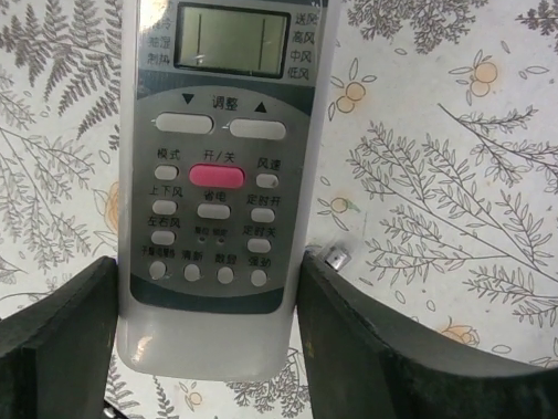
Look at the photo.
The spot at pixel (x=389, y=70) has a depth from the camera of 0.249m.
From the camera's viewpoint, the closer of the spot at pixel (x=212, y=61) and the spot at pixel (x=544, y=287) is the spot at pixel (x=212, y=61).
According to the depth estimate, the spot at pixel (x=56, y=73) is 0.265m from the camera.
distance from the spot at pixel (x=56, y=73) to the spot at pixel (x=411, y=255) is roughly 0.223m
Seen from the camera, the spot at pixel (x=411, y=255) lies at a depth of 0.257m.
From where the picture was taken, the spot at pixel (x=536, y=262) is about 0.252m away.
